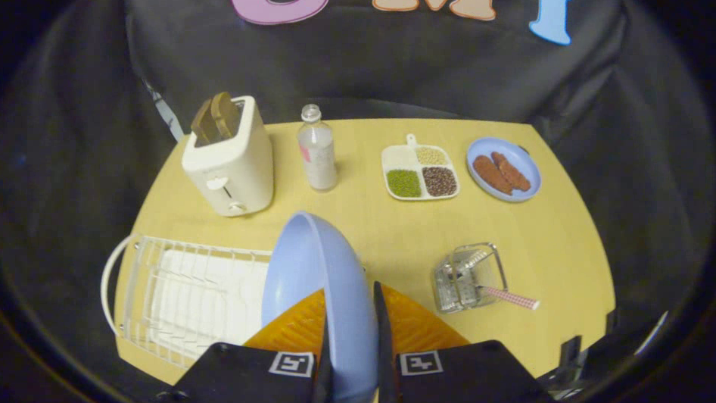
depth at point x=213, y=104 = 35.7 cm
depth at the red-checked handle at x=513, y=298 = 23.4 cm
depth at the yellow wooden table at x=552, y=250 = 40.2 cm
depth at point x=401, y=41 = 51.2 cm
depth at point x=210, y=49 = 47.4 cm
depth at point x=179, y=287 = 34.8 cm
